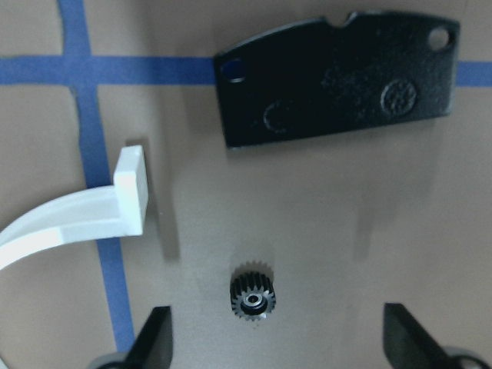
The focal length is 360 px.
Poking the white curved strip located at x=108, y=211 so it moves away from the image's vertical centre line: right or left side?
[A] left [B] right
B
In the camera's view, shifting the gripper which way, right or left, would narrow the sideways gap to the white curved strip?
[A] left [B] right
A
